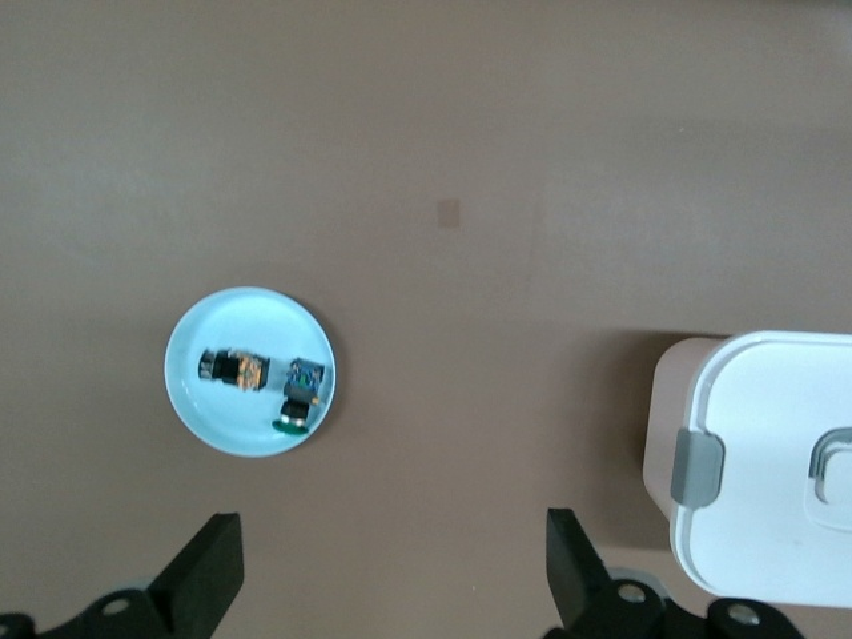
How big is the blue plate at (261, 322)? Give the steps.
True span ≈ 18.4 cm
Edge pixels: (165, 372), (334, 372)
Span in the image = 334 - 165 = 169 px
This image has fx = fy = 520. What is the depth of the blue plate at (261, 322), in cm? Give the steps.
Distance = focal length * true span / span in the image = 520 * 18.4 / 169 = 56.6 cm
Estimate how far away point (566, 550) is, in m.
0.12
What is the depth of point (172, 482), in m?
0.59
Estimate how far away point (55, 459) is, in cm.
58.3
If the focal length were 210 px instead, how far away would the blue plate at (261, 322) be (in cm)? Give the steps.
Distance = focal length * true span / span in the image = 210 * 18.4 / 169 = 22.9 cm
